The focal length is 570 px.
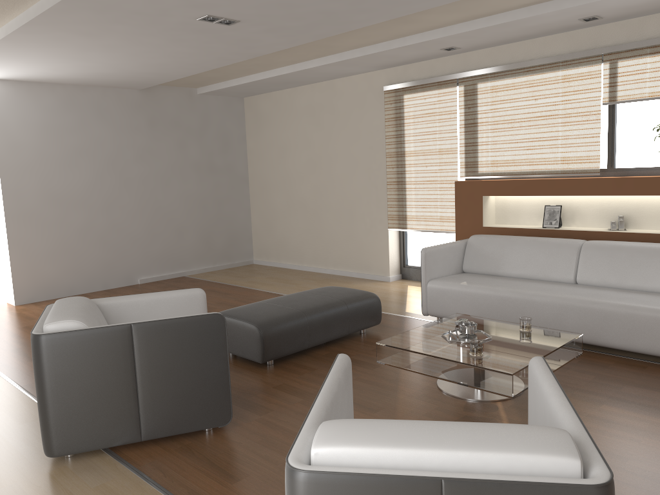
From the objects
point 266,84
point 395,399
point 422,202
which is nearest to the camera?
point 395,399

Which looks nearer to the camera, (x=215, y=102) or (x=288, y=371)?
(x=288, y=371)

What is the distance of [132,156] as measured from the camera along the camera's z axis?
7.37 meters

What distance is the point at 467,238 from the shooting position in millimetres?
5510

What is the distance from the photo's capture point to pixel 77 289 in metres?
6.98

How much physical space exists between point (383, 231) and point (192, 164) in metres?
2.95

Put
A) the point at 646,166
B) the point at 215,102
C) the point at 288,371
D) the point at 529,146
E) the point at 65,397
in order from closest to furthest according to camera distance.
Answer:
the point at 65,397, the point at 288,371, the point at 646,166, the point at 529,146, the point at 215,102

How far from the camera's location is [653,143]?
16.3ft

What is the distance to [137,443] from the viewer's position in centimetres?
296

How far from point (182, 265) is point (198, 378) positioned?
5.25 metres

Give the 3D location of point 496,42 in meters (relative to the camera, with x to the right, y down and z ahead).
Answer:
(1.59, -1.95, 5.44)

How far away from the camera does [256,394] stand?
356 cm

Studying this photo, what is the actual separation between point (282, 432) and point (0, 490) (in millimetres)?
1311

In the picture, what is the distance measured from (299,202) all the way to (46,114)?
129 inches

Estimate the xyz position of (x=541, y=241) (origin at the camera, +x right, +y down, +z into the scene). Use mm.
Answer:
(1816, -53, 4901)

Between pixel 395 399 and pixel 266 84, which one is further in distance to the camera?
pixel 266 84

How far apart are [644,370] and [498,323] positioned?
95cm

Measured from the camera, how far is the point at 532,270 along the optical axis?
488 centimetres

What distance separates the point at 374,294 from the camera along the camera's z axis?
15.7ft

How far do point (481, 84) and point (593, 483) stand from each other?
5.12 meters

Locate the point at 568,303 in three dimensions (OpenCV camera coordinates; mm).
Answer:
(1717, 406, 4110)

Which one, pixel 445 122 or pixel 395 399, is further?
pixel 445 122

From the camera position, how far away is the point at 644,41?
4.68m
